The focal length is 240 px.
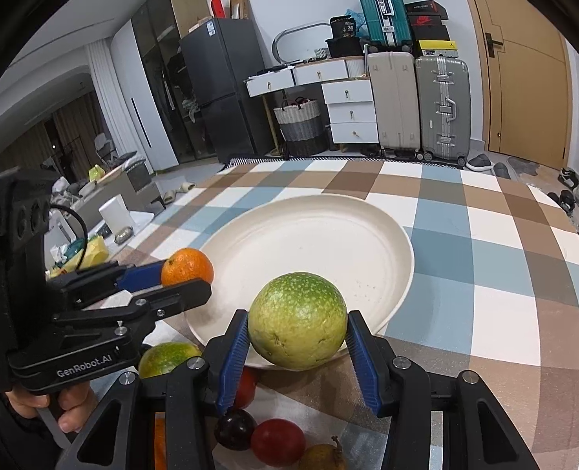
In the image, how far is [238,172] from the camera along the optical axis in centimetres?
50.3

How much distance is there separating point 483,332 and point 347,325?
114 mm

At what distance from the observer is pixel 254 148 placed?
6.776 feet

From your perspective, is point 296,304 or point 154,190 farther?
point 154,190

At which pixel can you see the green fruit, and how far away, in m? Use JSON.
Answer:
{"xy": [297, 319], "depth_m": 0.093}

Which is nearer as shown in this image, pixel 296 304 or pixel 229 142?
pixel 296 304

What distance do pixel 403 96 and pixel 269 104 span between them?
1.156m

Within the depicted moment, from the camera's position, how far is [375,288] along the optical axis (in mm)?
174

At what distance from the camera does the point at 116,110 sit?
239.2cm

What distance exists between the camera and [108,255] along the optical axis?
0.579 meters

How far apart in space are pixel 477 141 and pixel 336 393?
7.230 ft

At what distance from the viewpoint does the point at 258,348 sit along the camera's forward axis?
0.099 metres

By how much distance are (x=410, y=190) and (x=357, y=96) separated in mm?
1441

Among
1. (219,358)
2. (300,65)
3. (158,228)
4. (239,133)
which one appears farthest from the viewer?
(239,133)

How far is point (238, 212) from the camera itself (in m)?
0.347

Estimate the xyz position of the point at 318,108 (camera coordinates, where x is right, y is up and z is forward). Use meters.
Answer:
(0.217, 1.003, 1.704)

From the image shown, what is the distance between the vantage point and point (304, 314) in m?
0.094

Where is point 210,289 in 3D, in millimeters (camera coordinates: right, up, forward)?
(-53, -35, 151)
